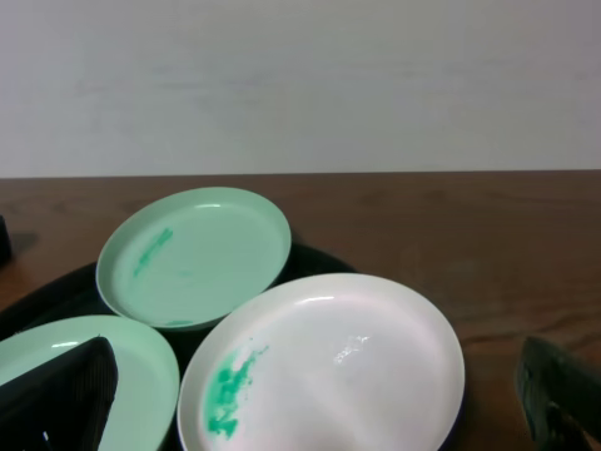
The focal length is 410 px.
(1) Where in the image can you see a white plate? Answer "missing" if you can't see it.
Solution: 326,363
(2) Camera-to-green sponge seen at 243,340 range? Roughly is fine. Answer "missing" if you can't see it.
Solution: missing
